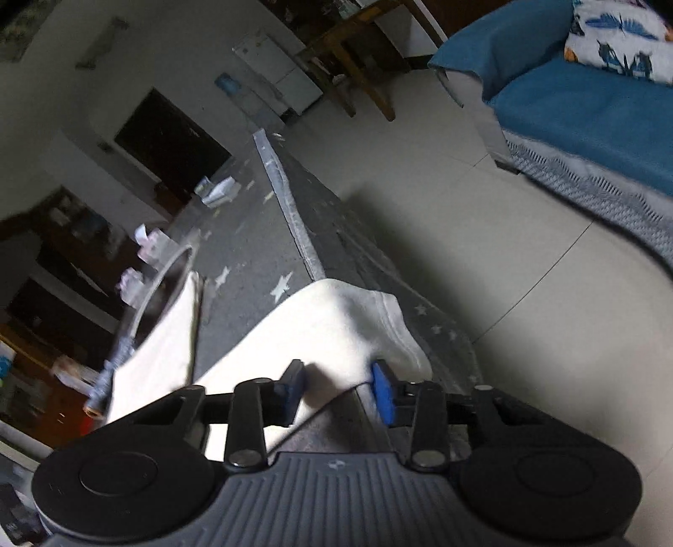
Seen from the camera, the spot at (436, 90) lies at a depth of 6.0 ft.
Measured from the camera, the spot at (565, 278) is 2.3 ft away.
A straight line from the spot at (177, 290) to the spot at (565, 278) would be 3.0 ft long.
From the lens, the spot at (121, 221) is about 11.8 ft away.
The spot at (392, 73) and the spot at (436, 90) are 3.9 ft apart.
